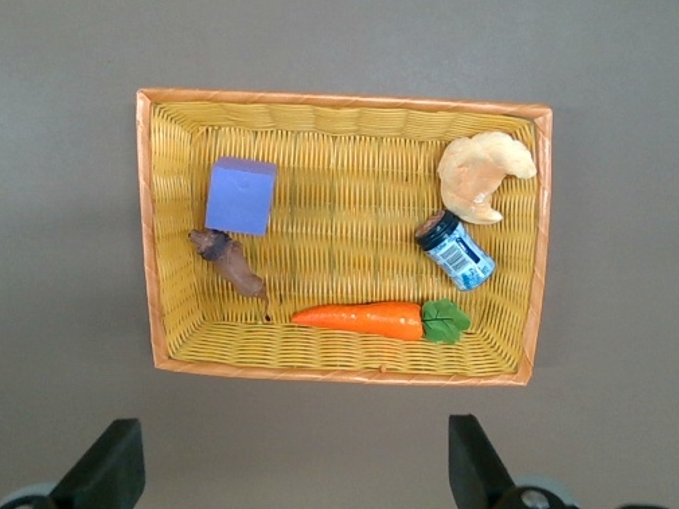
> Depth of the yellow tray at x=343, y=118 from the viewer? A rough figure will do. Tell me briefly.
I'd say 50 centimetres.
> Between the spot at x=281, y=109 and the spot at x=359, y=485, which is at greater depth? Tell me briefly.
Looks like the spot at x=359, y=485.
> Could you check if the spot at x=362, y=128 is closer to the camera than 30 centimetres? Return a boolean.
false
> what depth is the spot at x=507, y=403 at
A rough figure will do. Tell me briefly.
Approximately 61 centimetres.
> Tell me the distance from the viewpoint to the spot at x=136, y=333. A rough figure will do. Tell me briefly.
It's roughly 59 centimetres from the lens.
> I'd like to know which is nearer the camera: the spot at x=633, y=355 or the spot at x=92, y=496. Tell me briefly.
I'd say the spot at x=92, y=496.
